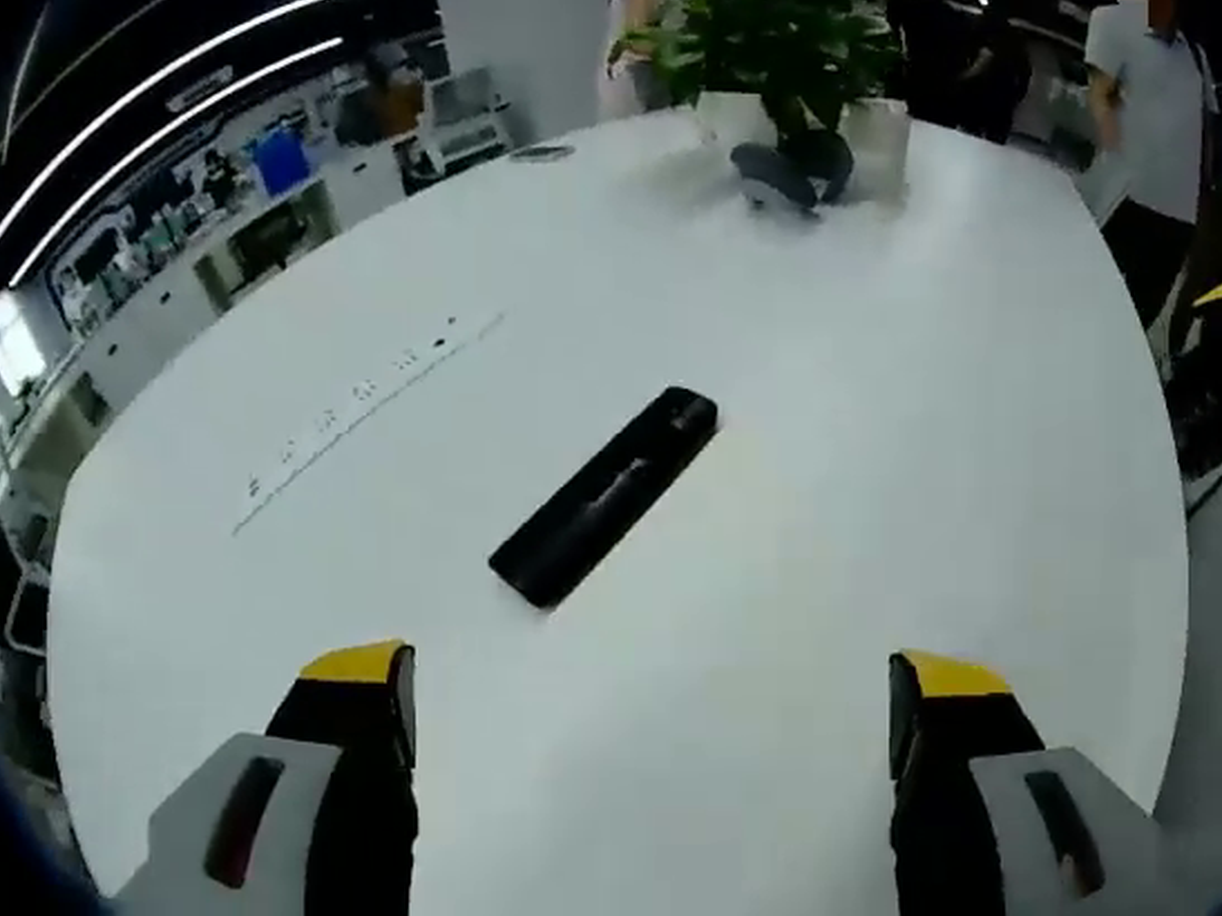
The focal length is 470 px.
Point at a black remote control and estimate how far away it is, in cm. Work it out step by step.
Position in the image: (602, 492)
Edge pixels: (584, 467), (637, 521)
Span in pixels = √((637 - 584)² + (521 - 467)²) = 76 px
Real span ≈ 4.1 cm
Depth = focal length · real span / span in pixels = 470 · 4.1 / 76 = 25.4 cm
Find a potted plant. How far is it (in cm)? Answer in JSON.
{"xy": [769, 45], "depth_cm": 42.5}
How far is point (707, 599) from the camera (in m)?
0.209
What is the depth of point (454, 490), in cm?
26.5
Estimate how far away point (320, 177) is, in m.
1.623
